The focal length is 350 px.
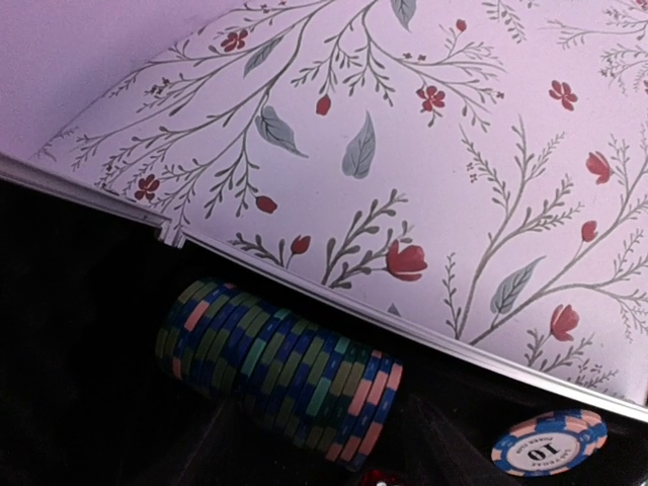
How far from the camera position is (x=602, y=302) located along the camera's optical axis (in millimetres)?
113

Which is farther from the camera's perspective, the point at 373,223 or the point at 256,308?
the point at 373,223

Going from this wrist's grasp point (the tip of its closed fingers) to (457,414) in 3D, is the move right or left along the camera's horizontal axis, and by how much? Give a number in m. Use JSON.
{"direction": "right", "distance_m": 0.044}

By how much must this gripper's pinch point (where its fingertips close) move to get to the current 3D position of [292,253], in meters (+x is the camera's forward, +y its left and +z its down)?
(0.046, 0.012, -0.046)

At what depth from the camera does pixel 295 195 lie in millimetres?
144

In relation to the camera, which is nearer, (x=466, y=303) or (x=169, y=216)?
(x=466, y=303)

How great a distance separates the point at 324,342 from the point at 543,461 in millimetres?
97

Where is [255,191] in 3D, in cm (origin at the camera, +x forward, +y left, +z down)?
(14.7, 2.8, -2.0)

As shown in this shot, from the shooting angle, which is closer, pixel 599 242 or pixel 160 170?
pixel 599 242

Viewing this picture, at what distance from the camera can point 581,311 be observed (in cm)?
11.5

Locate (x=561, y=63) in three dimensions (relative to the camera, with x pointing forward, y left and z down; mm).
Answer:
(133, -125, -91)

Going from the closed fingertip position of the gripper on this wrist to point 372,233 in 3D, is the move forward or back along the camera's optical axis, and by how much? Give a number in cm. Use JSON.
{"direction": "forward", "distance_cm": 4.2}

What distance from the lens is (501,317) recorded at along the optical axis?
121 millimetres

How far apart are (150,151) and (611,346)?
24.0 centimetres

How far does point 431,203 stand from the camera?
0.134 m

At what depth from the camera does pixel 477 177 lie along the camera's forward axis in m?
0.132

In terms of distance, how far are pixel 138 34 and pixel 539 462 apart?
0.916ft

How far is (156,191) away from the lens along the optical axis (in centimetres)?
15.6

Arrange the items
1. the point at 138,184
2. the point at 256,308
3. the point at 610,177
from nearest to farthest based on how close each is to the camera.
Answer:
the point at 256,308 → the point at 610,177 → the point at 138,184

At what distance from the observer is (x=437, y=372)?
0.101 metres

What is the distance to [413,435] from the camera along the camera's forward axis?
0.258 ft

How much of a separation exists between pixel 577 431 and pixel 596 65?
0.178 m

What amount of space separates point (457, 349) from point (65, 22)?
0.792 feet

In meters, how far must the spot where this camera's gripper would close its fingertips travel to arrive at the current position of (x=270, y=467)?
0.035

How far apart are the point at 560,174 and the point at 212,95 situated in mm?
171

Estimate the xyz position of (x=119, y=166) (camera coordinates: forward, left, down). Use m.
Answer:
(0.163, 0.109, -0.039)

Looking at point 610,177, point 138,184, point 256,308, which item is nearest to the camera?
point 256,308
